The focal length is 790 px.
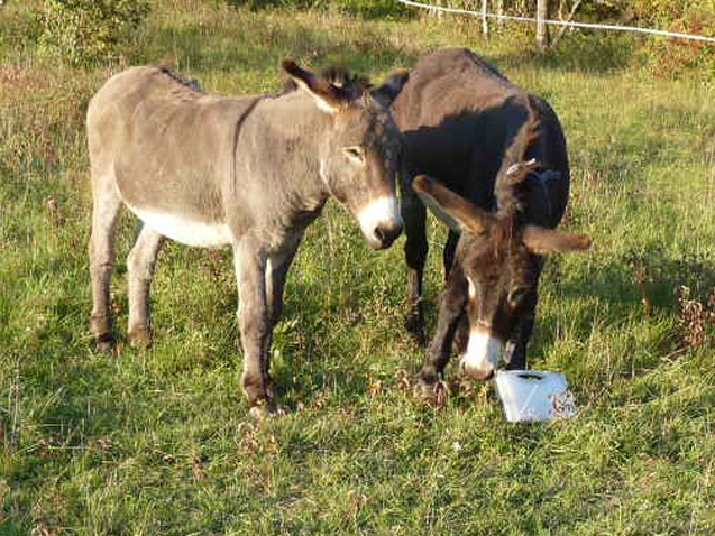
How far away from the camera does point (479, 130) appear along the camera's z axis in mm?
4667

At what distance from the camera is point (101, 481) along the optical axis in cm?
362

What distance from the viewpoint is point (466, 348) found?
3949 mm

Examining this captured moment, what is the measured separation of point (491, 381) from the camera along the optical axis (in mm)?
4425

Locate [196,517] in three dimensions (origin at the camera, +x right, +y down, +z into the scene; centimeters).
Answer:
(-69, 108, 341)

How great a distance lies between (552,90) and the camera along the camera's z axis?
12.5 meters

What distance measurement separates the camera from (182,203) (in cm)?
438

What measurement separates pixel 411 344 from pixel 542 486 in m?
1.55

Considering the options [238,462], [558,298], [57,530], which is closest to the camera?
[57,530]

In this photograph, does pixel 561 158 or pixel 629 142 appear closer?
pixel 561 158

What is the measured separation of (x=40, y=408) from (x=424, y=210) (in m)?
2.77

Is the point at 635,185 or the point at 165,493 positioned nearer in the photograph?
the point at 165,493

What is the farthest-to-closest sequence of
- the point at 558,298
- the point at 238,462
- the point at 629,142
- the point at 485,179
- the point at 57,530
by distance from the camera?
the point at 629,142, the point at 558,298, the point at 485,179, the point at 238,462, the point at 57,530

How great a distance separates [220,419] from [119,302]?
5.27 feet

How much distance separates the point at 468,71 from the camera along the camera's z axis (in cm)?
549

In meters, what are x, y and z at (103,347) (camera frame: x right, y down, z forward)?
(-1.56, 0.49, 4.85)

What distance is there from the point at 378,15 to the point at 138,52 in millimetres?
13087

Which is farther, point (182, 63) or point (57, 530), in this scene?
point (182, 63)

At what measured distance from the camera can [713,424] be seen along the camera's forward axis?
4370 mm

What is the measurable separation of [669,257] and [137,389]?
13.5 ft

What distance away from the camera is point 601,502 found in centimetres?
366

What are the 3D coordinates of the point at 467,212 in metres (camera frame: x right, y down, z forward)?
(0.52, -0.26, 3.71)

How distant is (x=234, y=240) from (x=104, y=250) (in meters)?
1.20
